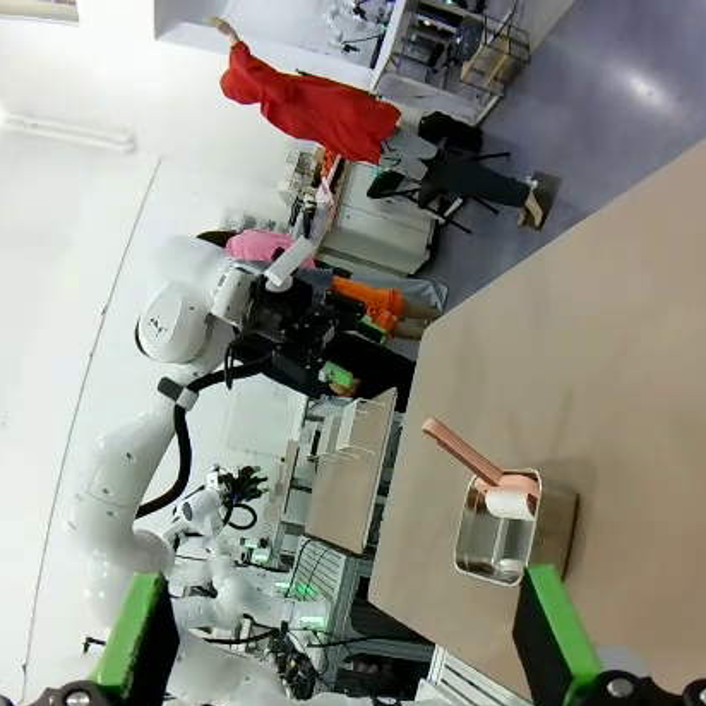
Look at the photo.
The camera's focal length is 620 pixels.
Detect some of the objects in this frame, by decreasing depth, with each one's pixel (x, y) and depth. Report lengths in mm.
- white cabinet: [393, 235]; 4085 mm
- metal container: [492, 549]; 770 mm
- white cylinder: [504, 502]; 701 mm
- pink brush: [508, 496]; 689 mm

